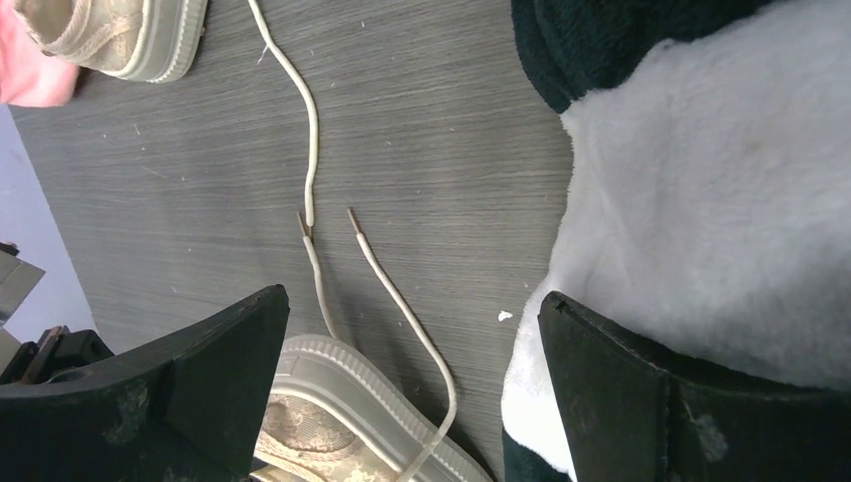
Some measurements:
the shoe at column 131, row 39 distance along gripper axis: 201 mm
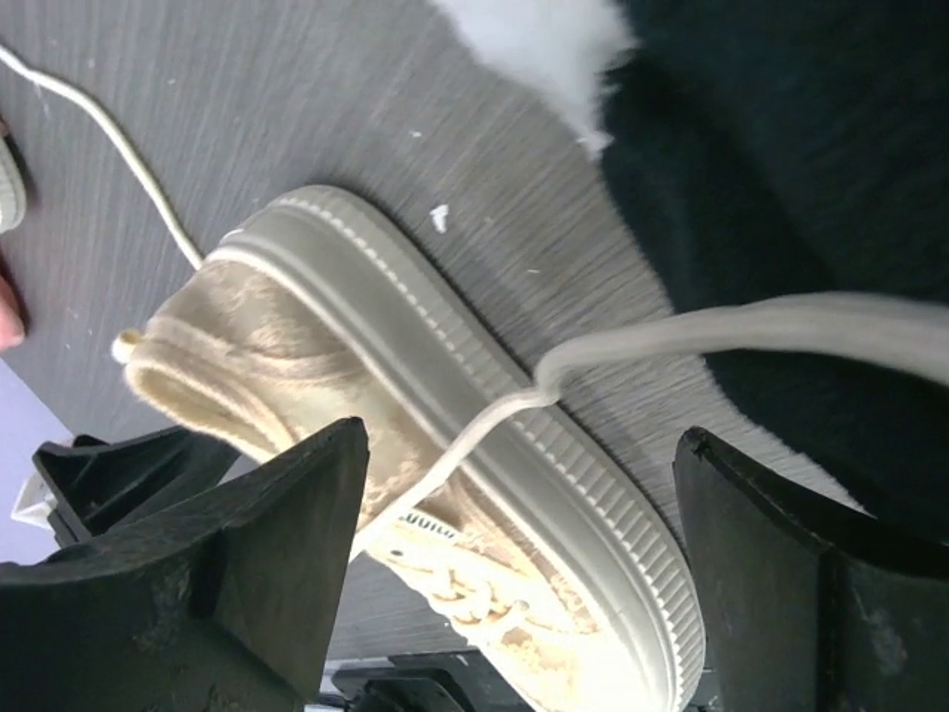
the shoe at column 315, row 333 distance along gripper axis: 51 mm
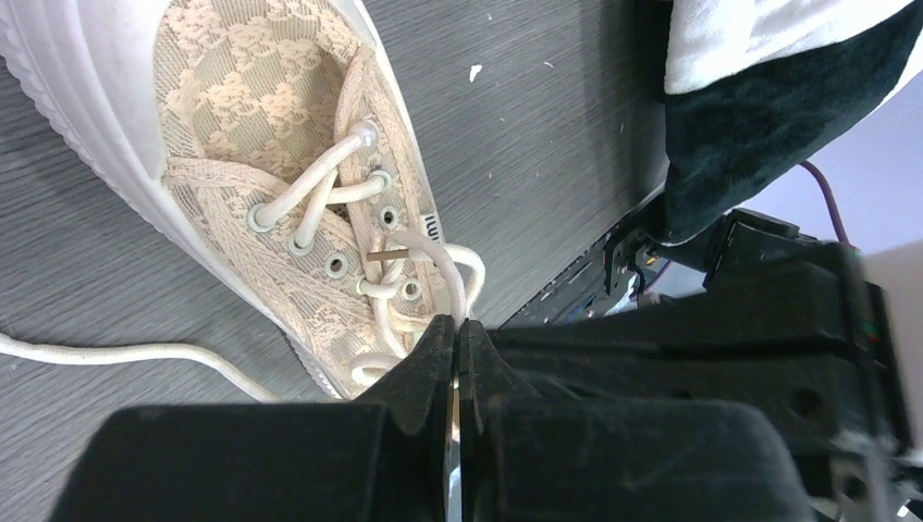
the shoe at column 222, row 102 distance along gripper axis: 39 mm
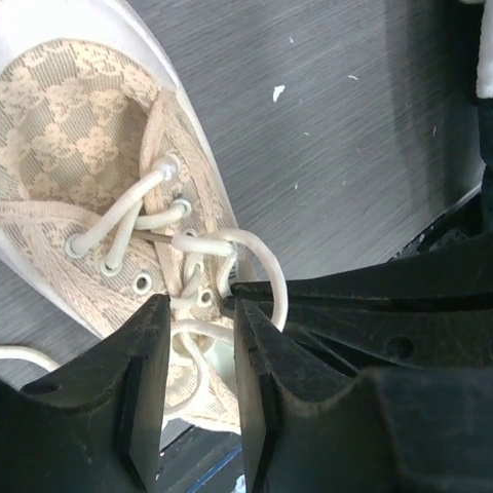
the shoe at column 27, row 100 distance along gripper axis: 34 mm
